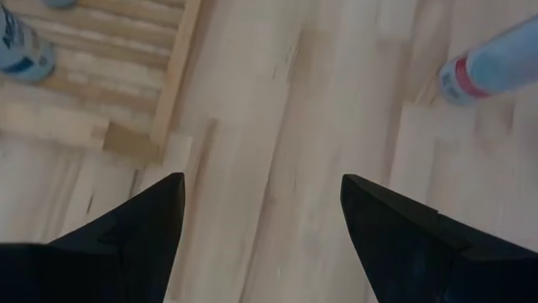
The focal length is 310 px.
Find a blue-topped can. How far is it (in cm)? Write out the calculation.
Pixel: (500, 67)
Edge pixels: (490, 41), (514, 89)
Apparent size = √((514 − 490)² + (89 − 41)²) = 54 px
Actual size ≈ 5.2 cm
Depth = focal length × actual size / apparent size = 310 × 5.2 / 54 = 29.9 cm
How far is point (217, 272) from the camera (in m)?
0.336
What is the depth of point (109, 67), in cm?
36.0
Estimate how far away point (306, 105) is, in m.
0.369
